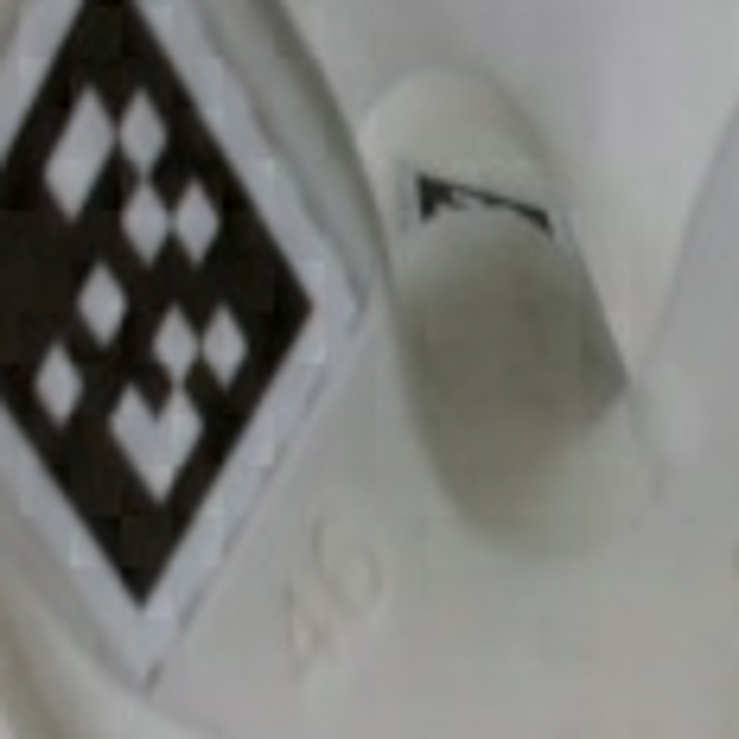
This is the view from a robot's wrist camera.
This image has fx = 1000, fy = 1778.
The spot at pixel (x=468, y=35) appears at a camera distance of 17.8 cm.
In this image, the depth of the spot at pixel (x=582, y=557) is roughly 7.7 cm.
The spot at pixel (x=258, y=60) has a depth from the camera of 6.9 cm.
The spot at pixel (x=181, y=302) and the spot at pixel (x=468, y=35) are 11.4 cm apart.
